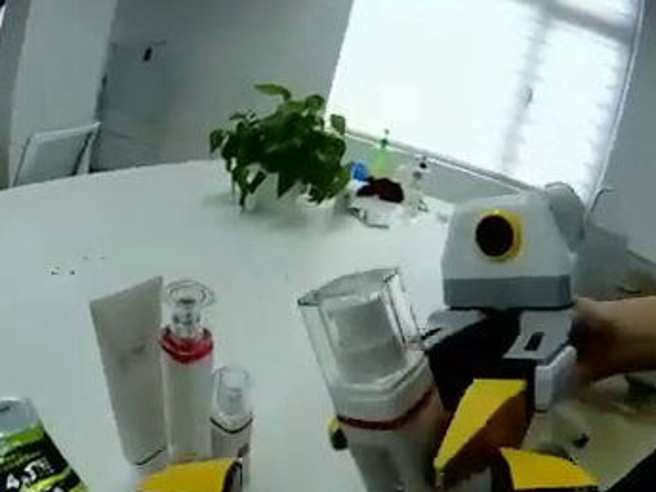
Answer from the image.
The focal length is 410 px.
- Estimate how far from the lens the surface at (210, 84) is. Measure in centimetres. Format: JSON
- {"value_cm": 282.0}
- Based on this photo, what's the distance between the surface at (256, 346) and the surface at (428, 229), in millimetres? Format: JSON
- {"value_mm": 914}
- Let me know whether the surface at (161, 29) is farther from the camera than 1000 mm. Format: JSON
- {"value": true}
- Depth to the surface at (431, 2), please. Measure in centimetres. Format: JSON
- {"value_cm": 215.6}
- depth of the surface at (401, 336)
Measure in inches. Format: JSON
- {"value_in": 4.5}
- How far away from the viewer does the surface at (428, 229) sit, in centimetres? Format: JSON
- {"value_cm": 131.3}
